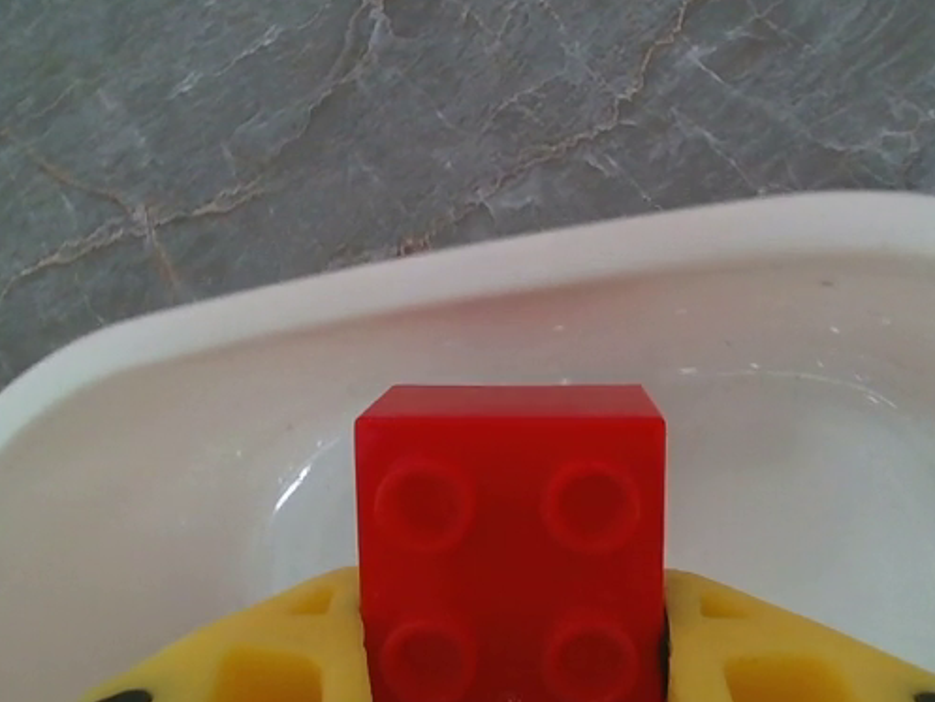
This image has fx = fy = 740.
For alignment with the white bin at [89, 435], the direction of travel is left.
From the fingertips, the distance to the red brick at [510, 529] comes to 2.5 centimetres.
The forward distance from the fingertips along the tool axis to the white bin at [89, 435] is 0.8 centimetres.
In the gripper frame, the vertical correction needed to align with the white bin at [89, 435] is 2.1 centimetres up.
